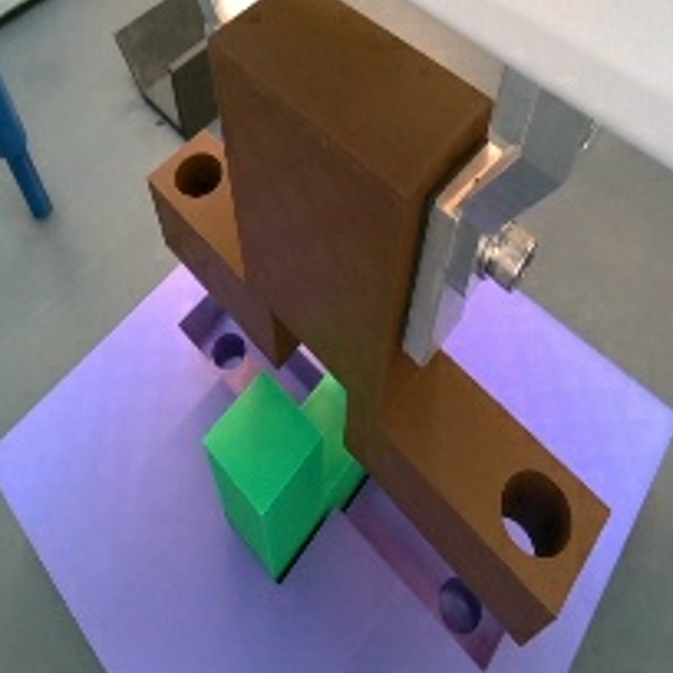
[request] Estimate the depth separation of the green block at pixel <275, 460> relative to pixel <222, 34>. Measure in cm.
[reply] around 4.3 cm
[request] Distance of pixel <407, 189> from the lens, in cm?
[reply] around 10.8 cm
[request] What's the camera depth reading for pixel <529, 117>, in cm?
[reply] around 9.4 cm
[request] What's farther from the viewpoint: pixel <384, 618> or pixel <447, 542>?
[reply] pixel <384, 618>
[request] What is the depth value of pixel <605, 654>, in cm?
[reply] around 25.2 cm
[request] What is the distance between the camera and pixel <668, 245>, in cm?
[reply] around 36.7 cm
